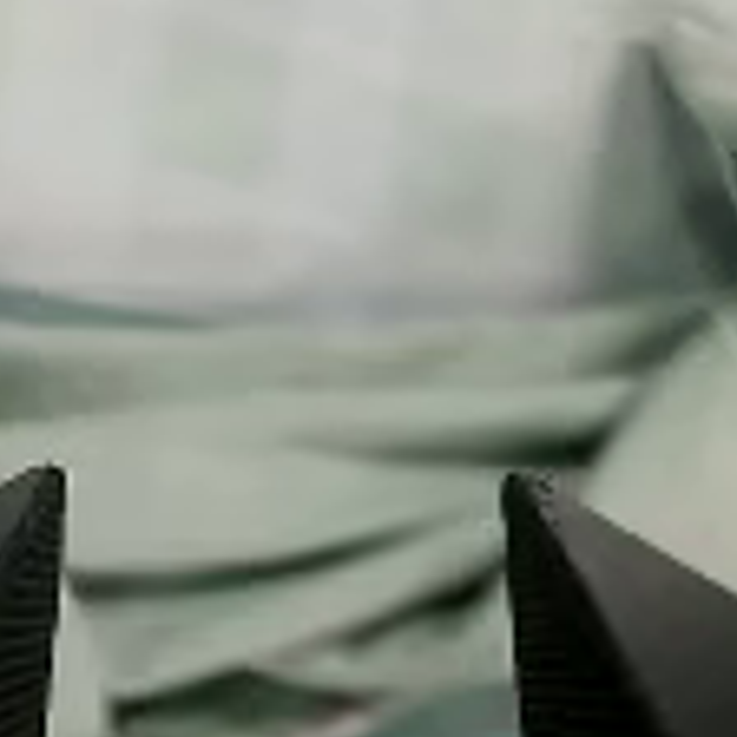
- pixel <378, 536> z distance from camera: 431 mm.
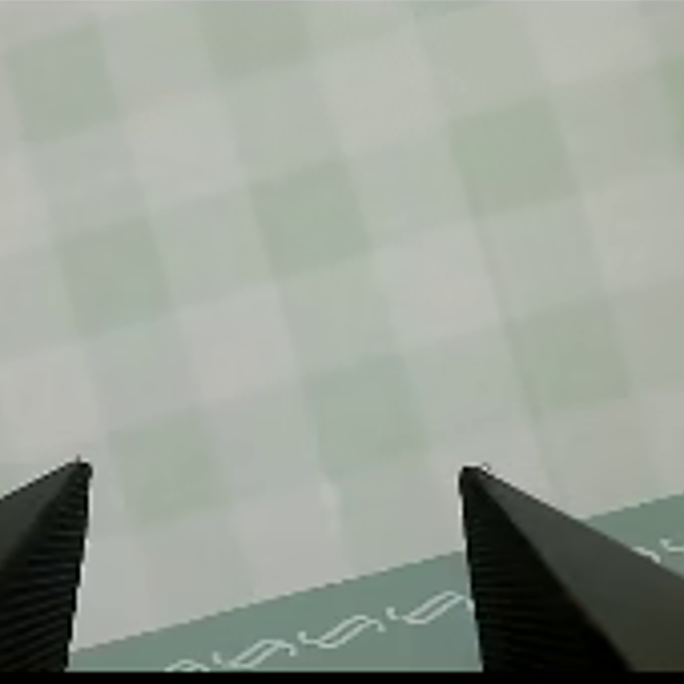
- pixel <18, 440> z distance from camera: 369 mm.
